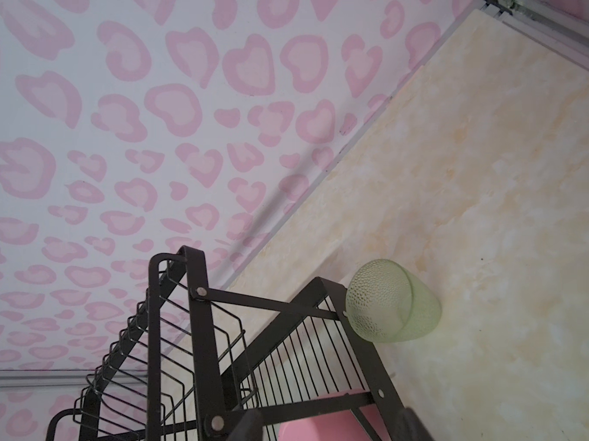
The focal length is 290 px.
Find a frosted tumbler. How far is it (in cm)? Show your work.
Pixel: (393, 301)
Endpoints: (361, 337), (417, 276)
Size in the image = √((417 - 361)² + (337 - 276)²) = 83 px
Physical size ≈ 7.8 cm
Distance from the camera = focal length · physical size / size in the image = 290 · 7.8 / 83 = 27.3 cm
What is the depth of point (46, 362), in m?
0.74
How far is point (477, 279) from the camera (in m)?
0.32
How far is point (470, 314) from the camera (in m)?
0.32
